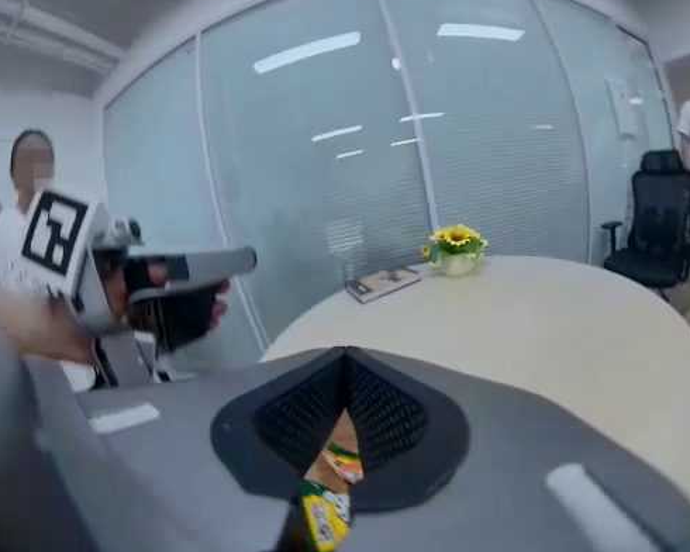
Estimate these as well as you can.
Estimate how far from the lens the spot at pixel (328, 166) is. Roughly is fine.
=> 36 in.
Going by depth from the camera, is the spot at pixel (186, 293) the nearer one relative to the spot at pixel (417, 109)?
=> Yes.
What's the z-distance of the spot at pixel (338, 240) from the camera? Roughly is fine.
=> 41 in.
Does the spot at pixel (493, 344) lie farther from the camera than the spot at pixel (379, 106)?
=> No.
